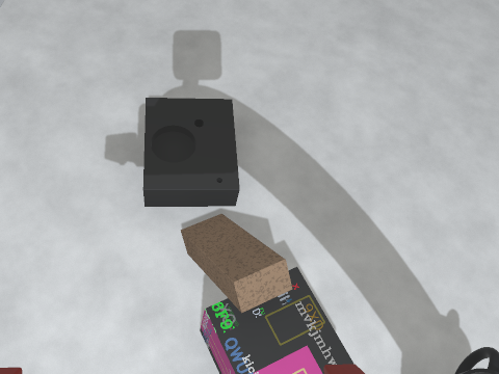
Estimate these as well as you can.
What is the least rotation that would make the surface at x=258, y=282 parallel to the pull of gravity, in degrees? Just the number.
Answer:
44
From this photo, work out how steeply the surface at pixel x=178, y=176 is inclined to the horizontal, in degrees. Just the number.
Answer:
0
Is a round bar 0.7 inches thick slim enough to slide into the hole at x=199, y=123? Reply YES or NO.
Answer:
NO
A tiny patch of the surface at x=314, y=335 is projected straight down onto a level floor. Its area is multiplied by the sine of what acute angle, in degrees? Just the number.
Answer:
90
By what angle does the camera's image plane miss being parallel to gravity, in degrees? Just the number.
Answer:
59
